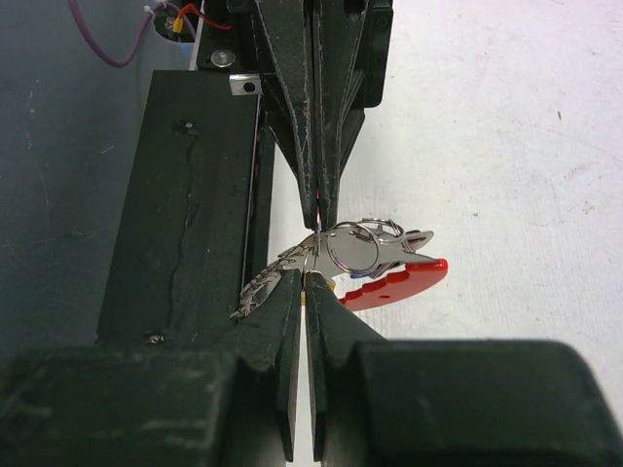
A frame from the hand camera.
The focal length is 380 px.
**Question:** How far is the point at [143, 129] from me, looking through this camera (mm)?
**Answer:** Maybe 445 mm.

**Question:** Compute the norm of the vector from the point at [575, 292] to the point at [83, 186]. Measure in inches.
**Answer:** It's about 20.9 in.

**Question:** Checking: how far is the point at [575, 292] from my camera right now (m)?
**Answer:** 0.382 m or so.

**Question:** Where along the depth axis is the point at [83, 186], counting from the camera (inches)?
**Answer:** It's about 16.5 in away.

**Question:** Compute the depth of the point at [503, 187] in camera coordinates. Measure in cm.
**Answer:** 42.5 cm from the camera.

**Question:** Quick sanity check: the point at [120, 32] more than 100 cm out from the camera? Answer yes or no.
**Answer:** no

